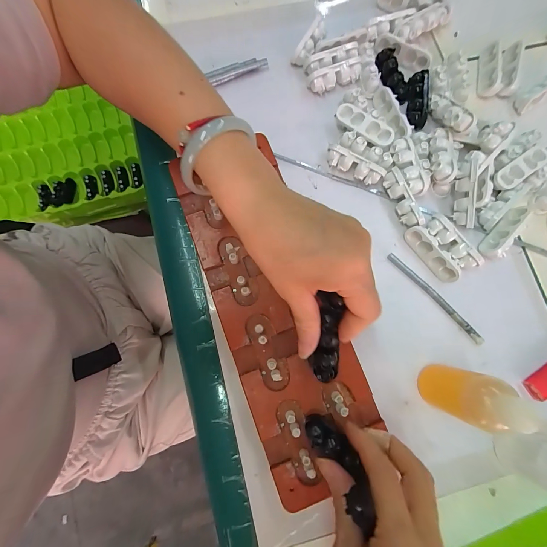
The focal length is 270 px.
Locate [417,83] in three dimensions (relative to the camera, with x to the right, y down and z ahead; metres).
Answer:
(0.152, -0.200, 0.285)

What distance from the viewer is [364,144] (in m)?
0.273

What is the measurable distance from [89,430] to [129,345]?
0.354ft

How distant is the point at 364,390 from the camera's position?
0.226 m

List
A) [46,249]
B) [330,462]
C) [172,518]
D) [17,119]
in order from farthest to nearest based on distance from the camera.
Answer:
1. [172,518]
2. [17,119]
3. [46,249]
4. [330,462]

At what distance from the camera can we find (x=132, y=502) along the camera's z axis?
951 mm

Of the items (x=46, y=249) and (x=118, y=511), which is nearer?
(x=46, y=249)

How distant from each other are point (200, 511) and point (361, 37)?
4.316ft

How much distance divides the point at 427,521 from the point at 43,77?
370mm

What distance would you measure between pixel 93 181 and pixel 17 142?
184mm

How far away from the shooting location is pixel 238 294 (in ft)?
0.783

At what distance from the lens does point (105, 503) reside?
0.943m

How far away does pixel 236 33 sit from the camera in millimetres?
308

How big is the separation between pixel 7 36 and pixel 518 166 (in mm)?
418

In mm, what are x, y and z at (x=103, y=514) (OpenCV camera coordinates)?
(-594, 843, 942)

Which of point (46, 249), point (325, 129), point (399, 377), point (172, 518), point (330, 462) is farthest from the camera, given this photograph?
point (172, 518)

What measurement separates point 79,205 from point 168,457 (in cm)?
86.4

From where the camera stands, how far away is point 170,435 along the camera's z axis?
0.394 meters

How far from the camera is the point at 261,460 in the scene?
232mm

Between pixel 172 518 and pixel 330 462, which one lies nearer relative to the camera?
pixel 330 462

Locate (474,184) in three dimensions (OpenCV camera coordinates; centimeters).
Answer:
(18.8, -8.3, 25.3)

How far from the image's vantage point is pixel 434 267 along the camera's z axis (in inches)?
10.24
